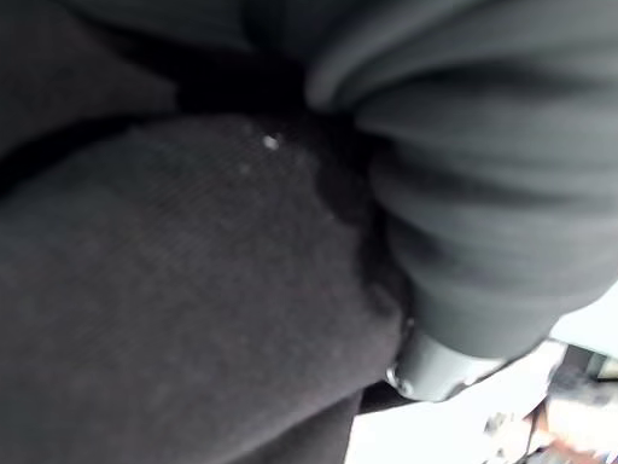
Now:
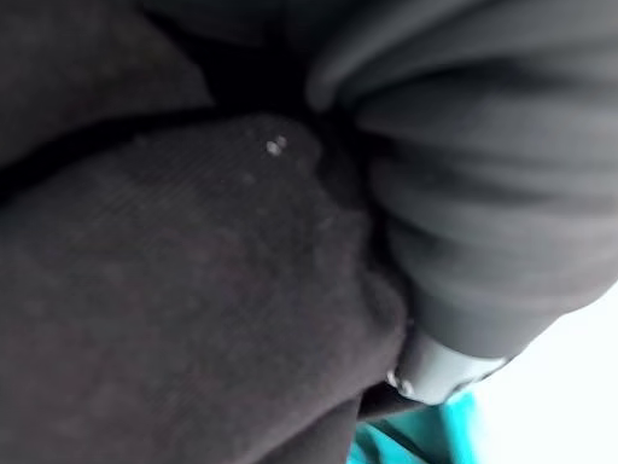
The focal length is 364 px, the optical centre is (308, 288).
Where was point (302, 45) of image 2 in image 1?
on the gripper
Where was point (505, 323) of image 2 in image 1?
on the gripper
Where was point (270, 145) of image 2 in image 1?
moved
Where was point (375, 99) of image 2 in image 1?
on the gripper
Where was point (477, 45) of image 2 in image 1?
on the gripper
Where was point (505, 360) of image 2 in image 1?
on the gripper
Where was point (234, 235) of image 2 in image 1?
moved
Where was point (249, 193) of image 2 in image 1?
moved
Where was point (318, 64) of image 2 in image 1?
on the gripper
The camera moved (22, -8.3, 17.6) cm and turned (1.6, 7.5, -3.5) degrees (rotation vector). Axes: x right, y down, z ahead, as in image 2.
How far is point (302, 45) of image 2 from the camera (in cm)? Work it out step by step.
Same point in image 1: it moves with the camera, so can't triangulate
Depth by eye ≈ 6.2 cm
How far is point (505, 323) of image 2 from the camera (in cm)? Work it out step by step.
Same point in image 1: it moves with the camera, so can't triangulate
Depth by eye ≈ 7.4 cm
